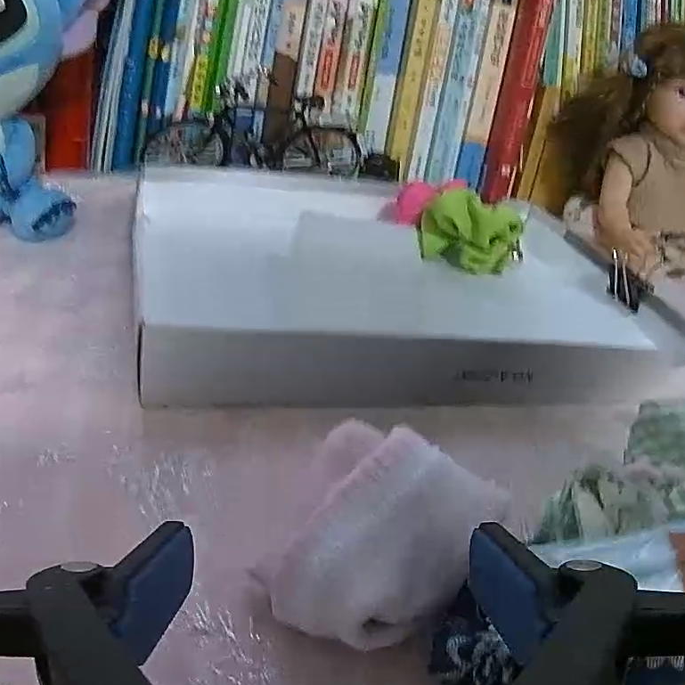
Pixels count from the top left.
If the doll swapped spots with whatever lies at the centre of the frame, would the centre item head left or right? right
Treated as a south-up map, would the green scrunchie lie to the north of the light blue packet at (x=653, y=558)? no
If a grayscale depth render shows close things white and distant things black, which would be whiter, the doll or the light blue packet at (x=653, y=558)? the light blue packet
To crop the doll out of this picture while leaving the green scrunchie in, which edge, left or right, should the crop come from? right
